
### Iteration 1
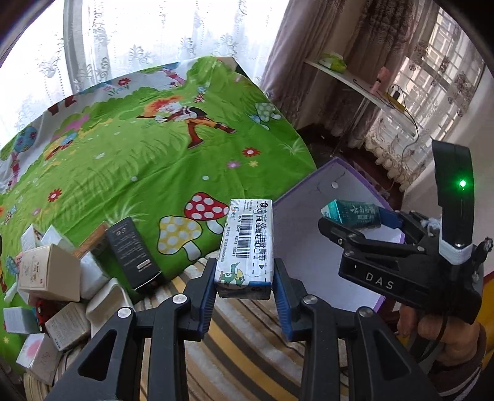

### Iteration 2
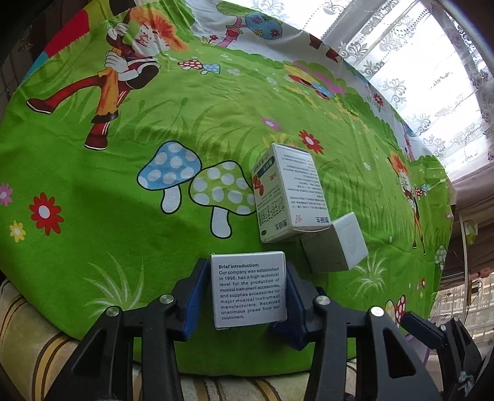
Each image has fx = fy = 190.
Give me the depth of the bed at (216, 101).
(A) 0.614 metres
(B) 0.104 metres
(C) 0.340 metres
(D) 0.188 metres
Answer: (D) 0.188 metres
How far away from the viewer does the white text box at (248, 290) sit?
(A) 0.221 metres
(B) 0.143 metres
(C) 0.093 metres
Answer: (C) 0.093 metres
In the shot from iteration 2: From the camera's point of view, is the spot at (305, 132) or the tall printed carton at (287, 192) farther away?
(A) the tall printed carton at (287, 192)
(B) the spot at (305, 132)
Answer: (B) the spot at (305, 132)
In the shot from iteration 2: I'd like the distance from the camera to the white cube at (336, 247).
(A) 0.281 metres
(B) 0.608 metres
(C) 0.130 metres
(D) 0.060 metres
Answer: (C) 0.130 metres
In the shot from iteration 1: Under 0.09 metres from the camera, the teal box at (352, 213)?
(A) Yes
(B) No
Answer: (B) No
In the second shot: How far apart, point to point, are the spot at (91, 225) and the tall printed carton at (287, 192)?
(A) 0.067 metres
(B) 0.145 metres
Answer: (B) 0.145 metres
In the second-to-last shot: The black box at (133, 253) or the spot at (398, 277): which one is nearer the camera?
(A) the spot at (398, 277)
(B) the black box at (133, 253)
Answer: (A) the spot at (398, 277)
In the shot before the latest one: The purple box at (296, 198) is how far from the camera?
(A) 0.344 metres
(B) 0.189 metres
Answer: (A) 0.344 metres
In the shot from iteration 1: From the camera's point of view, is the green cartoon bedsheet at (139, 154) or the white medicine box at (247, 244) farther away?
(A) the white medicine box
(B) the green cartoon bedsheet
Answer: (B) the green cartoon bedsheet
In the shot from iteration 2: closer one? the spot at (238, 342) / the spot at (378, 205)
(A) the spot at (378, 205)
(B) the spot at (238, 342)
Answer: (B) the spot at (238, 342)
